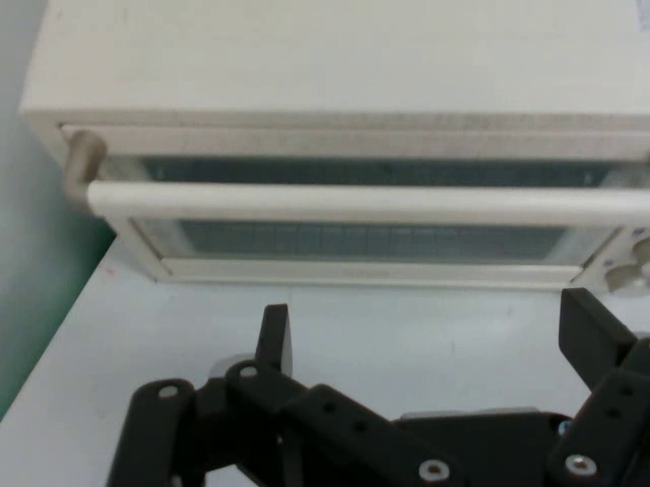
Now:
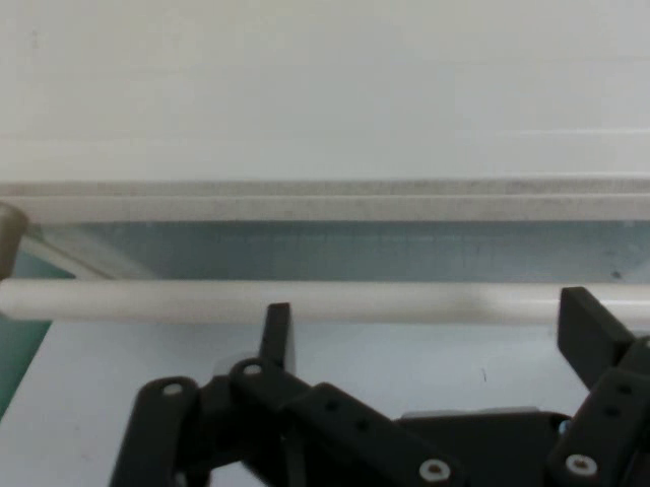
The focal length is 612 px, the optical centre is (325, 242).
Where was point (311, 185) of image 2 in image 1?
[329, 116]
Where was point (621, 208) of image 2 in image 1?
[552, 144]
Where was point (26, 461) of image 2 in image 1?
[44, 416]
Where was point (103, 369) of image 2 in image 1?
[118, 338]
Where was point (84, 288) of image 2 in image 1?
[155, 188]
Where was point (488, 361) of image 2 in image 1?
[459, 336]
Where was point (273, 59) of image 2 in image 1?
[303, 31]
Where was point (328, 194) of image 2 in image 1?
[341, 125]
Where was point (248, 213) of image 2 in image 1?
[278, 145]
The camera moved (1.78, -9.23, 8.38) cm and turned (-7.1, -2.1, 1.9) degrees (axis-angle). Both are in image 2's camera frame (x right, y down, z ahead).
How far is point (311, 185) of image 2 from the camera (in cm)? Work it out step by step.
In image 1: (329, 116)
Lens distortion: small
With the camera's turn undone = (329, 116) rotated by (7.1, 2.1, -1.9) degrees = (346, 34)
Disparity in y = 34 − 185 = -151 px
Pixels from centre = 34 − 242 = -208 px
Depth = (focal length × move down − pixels from centre × move ahead) ÷ disparity = (612 × (-9.23) − (-208) × 8.38) ÷ (-151) = (-5648.76 − (-1743.04)) ÷ (-151) = -3905.72 ÷ (-151) = 25.9 cm
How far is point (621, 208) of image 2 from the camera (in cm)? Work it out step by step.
In image 1: (552, 144)
Lens distortion: small
With the camera's turn undone = (552, 144) rotated by (7.1, 2.1, -1.9) degrees = (580, 54)
Disparity in y = 54 − 208 = -154 px
Pixels from centre = 54 − 242 = -188 px
Depth = (focal length × move down − pixels from centre × move ahead) ÷ disparity = (612 × (-9.23) − (-188) × 8.38) ÷ (-154) = (-5648.76 − (-1575.44)) ÷ (-154) = -4073.32 ÷ (-154) = 26.5 cm
